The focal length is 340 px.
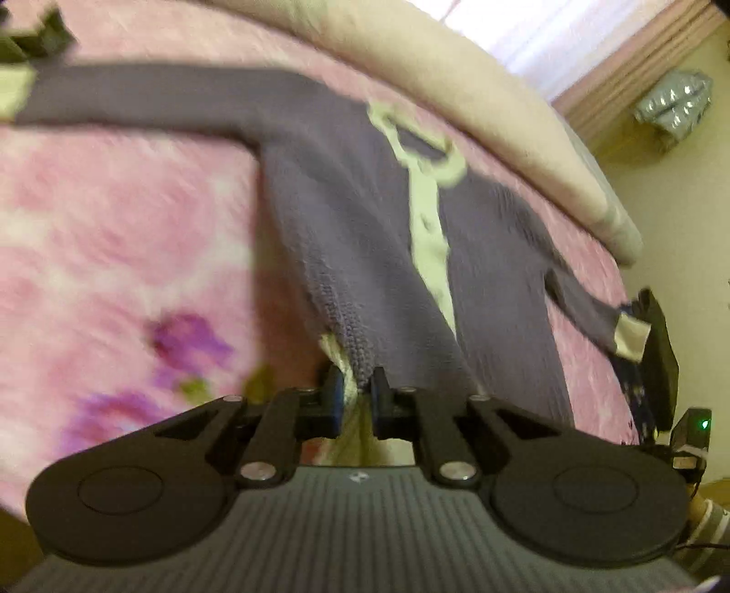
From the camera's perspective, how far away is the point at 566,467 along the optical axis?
0.05 metres

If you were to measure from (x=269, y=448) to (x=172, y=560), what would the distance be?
0.114 ft

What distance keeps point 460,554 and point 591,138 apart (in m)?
1.87

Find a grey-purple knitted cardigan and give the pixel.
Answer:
(356, 228)

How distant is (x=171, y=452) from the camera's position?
2.27 inches

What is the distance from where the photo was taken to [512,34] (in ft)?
3.39

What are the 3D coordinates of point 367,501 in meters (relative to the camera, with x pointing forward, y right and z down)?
(0.051, 0.000, 0.035)

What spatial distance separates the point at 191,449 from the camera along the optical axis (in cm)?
6.0

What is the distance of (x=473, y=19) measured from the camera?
1.03 metres

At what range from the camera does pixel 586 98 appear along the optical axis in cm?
112.3

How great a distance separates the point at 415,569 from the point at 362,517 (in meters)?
0.01

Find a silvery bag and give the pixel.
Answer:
[675, 103]

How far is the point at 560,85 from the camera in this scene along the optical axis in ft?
3.77

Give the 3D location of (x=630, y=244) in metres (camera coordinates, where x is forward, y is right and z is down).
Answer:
(0.767, 0.787, -0.167)

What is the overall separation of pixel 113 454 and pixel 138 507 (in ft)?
0.05

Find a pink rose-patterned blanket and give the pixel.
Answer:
[114,219]

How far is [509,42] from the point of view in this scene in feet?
3.50

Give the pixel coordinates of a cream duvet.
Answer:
(479, 105)
